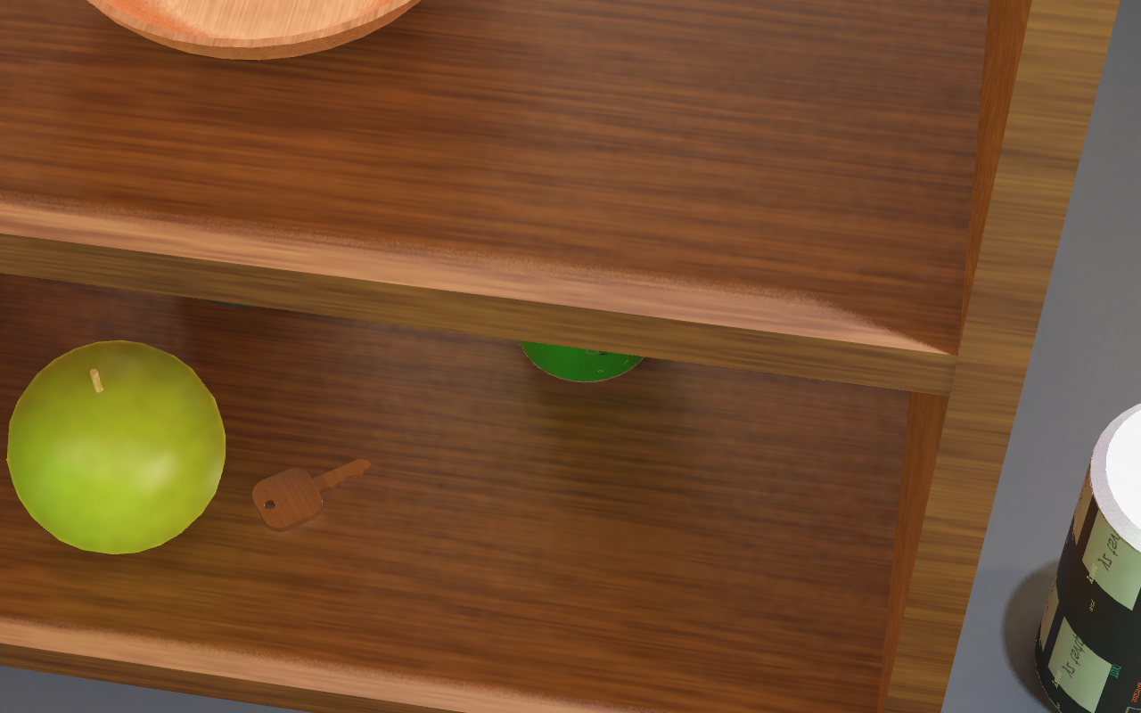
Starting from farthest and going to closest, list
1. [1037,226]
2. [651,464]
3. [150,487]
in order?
[651,464]
[150,487]
[1037,226]

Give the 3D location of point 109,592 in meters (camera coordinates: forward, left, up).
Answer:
(0.792, 0.163, -0.083)

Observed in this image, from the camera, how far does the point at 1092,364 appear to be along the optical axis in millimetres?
867

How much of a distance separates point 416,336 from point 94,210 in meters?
0.276

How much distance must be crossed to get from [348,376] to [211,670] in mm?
131

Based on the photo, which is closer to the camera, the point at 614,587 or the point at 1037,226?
the point at 1037,226

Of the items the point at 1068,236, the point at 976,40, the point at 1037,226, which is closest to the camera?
the point at 1037,226

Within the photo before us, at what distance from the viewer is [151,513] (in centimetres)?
76.1

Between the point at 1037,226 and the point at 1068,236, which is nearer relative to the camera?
the point at 1037,226

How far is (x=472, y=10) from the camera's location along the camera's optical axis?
2.082 feet

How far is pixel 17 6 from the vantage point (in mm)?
638

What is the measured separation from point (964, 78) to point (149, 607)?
1.146ft

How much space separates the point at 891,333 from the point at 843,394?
0.276m

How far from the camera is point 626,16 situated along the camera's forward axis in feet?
2.074

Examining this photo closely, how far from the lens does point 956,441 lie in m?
0.588

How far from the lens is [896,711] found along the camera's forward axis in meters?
0.709

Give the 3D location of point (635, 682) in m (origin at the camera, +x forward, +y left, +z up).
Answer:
(0.768, -0.022, -0.111)

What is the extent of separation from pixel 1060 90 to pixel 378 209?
0.192m

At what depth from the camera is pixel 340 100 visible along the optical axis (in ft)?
2.016

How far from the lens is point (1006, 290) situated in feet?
1.757

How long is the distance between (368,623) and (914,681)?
19.9cm

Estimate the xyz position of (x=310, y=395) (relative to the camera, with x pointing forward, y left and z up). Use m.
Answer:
(0.842, 0.097, -0.015)
